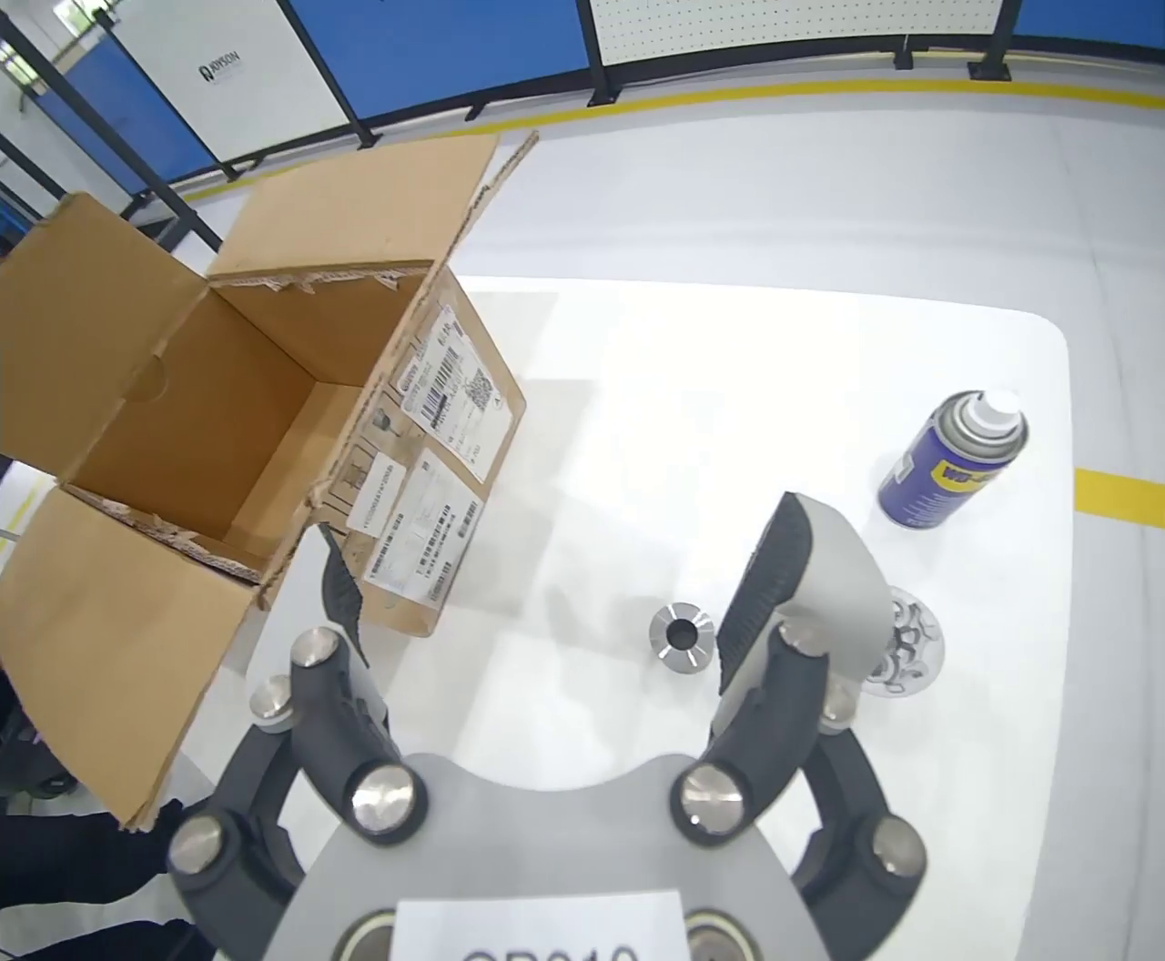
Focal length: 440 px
What is the distance between the camera and the blue spray can? Use a full sentence.
Answer:
The blue spray can lies at roughly 21.3 centimetres from the camera.
In the real world, how wide is the blue spray can? Use a full sentence.
Answer:
In reality, the blue spray can is 4.5 centimetres wide.
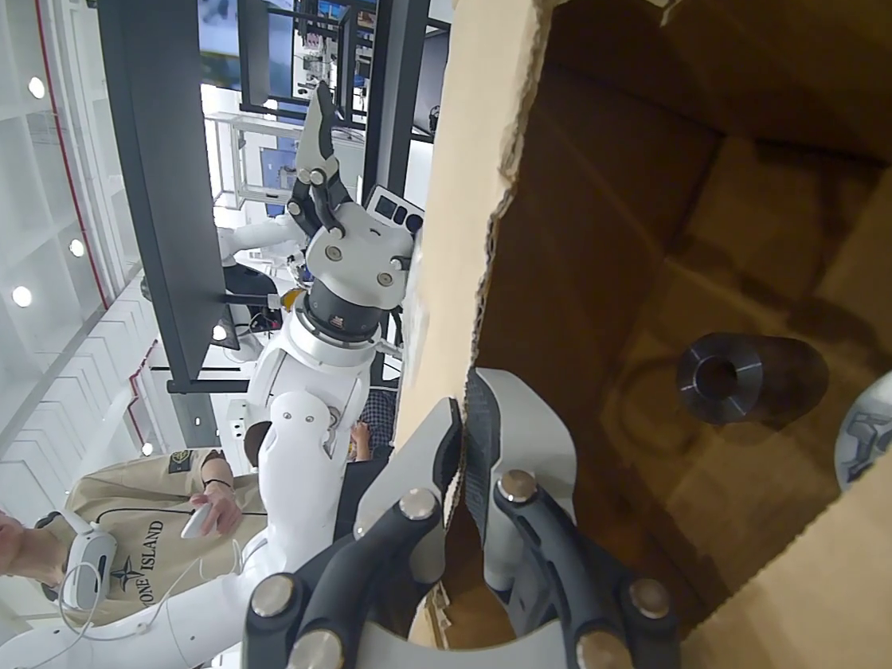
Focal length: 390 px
What is the distance between the camera and the dark metal cylinder? Use a full sentence.
Answer:
The dark metal cylinder lies at roughly 14.6 centimetres from the camera.
In the real world, how wide is the dark metal cylinder? Use a full sentence.
Answer:
In reality, the dark metal cylinder is 3.6 centimetres wide.
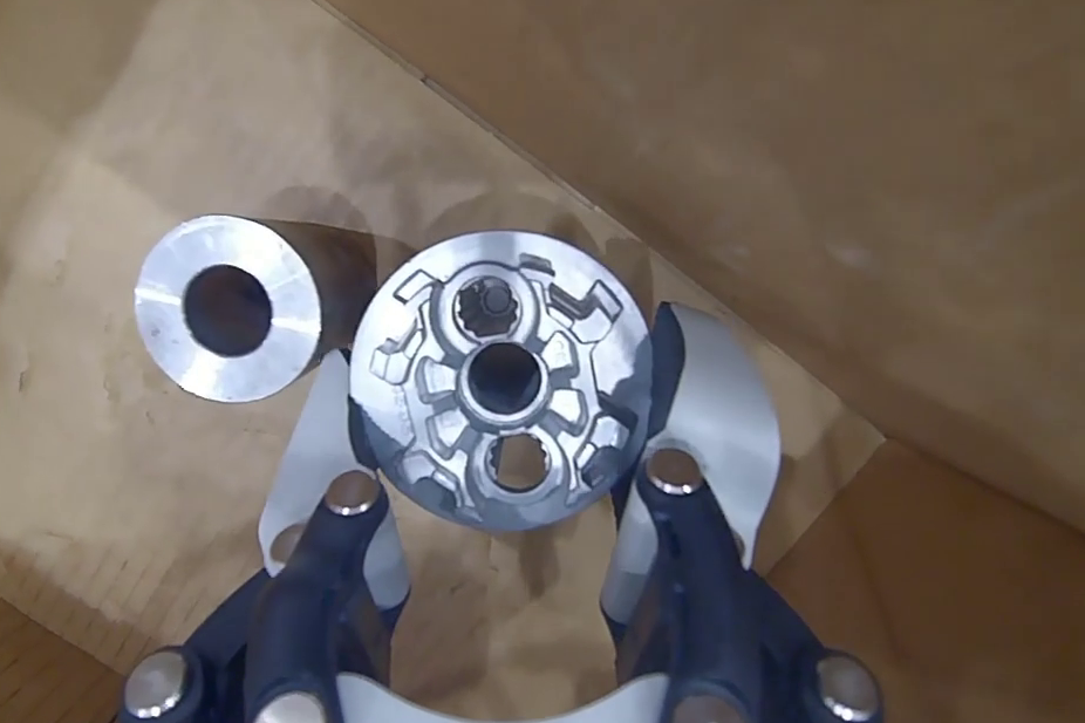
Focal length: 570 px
What is the distance between the camera and the disc? Use a full sentence.
Answer:
The disc lies at roughly 10.3 centimetres from the camera.
In the real world, how wide is the disc? Use a full sentence.
Answer:
In reality, the disc is 5.4 centimetres wide.
